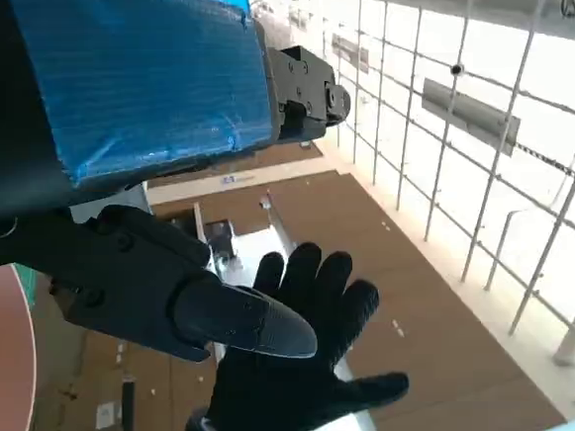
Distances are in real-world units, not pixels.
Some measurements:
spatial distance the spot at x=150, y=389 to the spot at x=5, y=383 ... 2.17 metres
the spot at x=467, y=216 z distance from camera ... 3.35 metres
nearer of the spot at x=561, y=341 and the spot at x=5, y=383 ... The spot at x=5, y=383
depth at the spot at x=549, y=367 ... 2.48 metres
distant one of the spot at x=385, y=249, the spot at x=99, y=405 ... The spot at x=385, y=249
